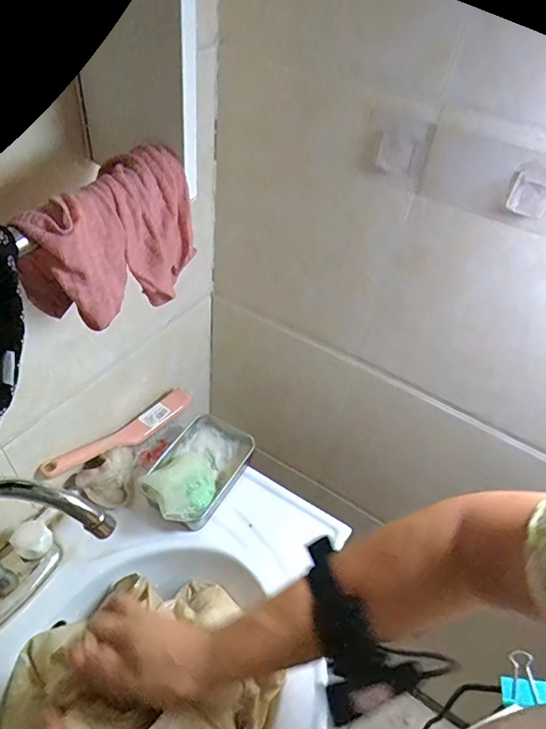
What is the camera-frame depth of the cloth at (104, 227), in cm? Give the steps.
Opposite edges: (22, 288), (191, 199)
Actual size across the view ≈ 14.1 cm
Apparent size = √((191 − 22)² + (288 − 199)²) = 191 px
Focal length ≈ 490 px
Distance = focal length × actual size / apparent size = 490 × 14.1 / 191 = 36.2 cm
